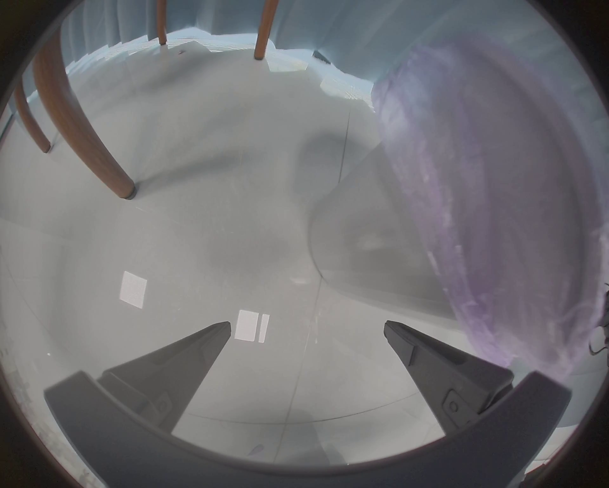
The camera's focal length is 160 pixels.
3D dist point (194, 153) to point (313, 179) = 18.5 centimetres
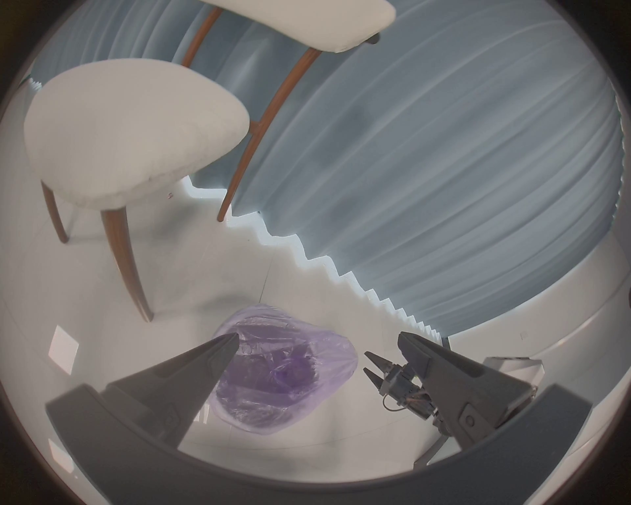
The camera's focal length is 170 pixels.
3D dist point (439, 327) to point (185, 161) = 206.5 centimetres
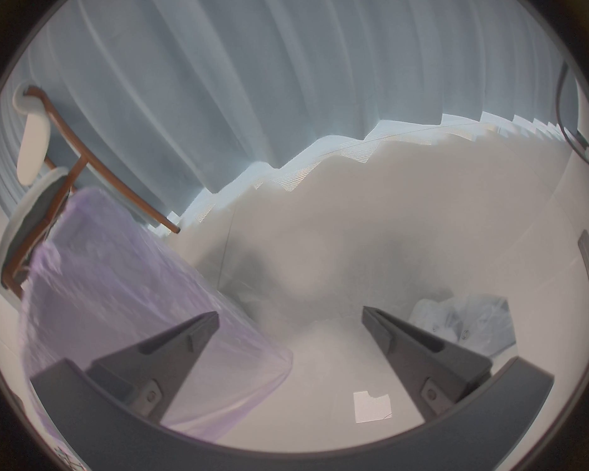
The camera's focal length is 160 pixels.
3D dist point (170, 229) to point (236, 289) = 41.8 centimetres
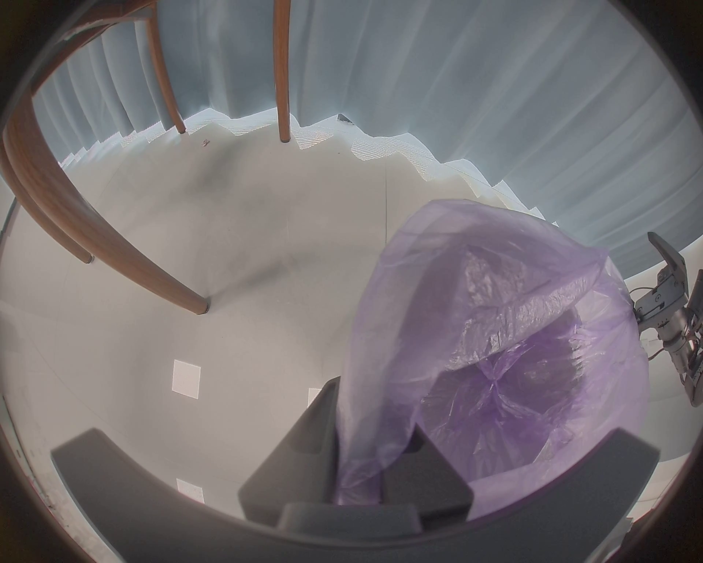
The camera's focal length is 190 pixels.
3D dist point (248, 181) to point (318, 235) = 19.9 centimetres
